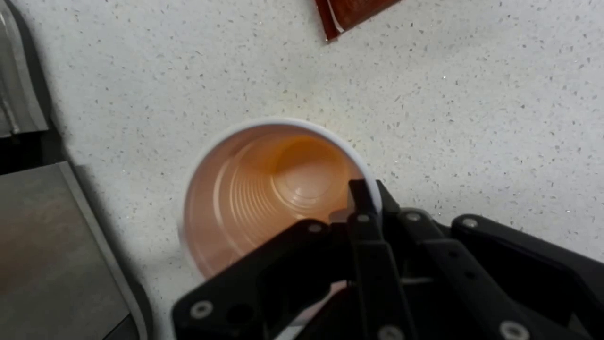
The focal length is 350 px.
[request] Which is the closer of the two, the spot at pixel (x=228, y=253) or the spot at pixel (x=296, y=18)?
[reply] spot at pixel (x=228, y=253)
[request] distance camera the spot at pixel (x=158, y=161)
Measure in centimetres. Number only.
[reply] 27.4
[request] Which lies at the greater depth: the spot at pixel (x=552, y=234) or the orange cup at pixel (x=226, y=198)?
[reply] spot at pixel (x=552, y=234)
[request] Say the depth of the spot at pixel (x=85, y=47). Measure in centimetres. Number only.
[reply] 25.9
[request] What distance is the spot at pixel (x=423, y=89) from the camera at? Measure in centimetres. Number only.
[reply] 24.4
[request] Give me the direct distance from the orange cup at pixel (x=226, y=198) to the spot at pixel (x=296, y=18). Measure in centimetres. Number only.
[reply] 13.4
